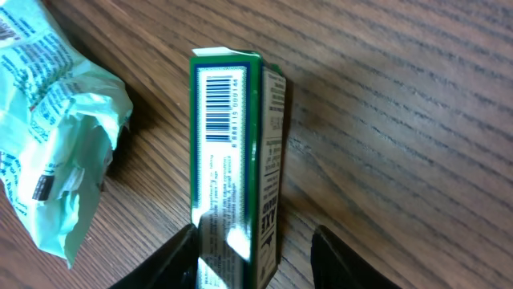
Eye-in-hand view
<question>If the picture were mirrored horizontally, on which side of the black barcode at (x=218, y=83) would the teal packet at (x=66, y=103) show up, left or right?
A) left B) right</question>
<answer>B</answer>
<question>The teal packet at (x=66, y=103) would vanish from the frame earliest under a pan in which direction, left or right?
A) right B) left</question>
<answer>A</answer>
